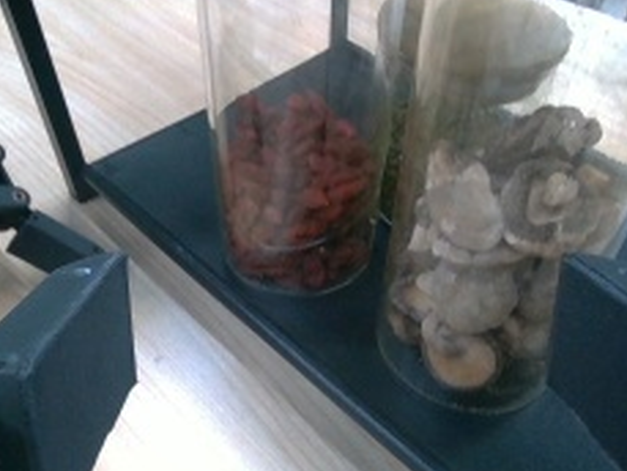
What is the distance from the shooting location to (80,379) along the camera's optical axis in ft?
0.25

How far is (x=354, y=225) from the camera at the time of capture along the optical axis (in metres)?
0.23

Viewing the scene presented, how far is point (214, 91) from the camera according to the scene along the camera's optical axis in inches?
7.65

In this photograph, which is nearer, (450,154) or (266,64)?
(450,154)

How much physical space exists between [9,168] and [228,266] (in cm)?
15.9

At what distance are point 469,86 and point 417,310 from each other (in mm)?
77

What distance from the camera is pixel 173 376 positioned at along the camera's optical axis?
22.6cm

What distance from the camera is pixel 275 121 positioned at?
0.624 ft

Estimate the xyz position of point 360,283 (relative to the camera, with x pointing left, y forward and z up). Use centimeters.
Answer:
(-1.9, 24.6, -2.0)

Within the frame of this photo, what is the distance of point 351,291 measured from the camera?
243 millimetres

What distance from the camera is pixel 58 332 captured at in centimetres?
7.0

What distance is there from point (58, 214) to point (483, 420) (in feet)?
0.72

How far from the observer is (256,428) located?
0.21 metres

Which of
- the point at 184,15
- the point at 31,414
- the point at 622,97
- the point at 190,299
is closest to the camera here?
the point at 31,414

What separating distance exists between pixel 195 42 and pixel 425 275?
322 mm

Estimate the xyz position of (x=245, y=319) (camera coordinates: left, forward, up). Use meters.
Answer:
(0.026, 0.225, -0.032)

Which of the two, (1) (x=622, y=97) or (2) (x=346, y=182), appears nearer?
(1) (x=622, y=97)

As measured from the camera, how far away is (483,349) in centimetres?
18.4

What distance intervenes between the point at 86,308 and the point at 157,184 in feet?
0.72

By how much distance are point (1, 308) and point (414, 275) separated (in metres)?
0.18

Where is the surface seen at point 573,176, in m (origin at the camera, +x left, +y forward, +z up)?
(-0.059, 0.139, 0.013)

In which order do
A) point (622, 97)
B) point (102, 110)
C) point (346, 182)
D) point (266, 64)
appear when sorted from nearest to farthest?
point (622, 97), point (266, 64), point (346, 182), point (102, 110)

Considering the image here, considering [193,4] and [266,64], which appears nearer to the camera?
[266,64]
